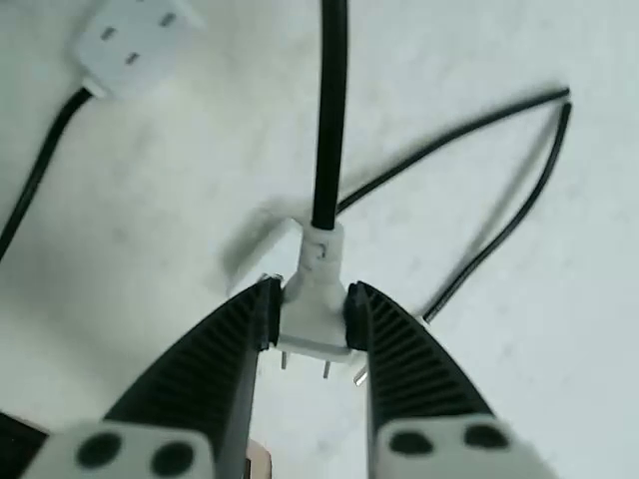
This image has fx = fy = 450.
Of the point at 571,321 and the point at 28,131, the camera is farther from the point at 571,321.
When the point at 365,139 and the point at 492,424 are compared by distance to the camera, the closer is the point at 492,424.
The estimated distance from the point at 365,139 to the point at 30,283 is 0.19 metres.
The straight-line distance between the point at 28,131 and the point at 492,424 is 0.23 metres.
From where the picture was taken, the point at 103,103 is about 0.21 metres away.
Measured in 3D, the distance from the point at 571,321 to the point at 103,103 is 0.27 metres.
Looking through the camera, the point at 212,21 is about 0.19 metres away.
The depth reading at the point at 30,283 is 0.24 metres.
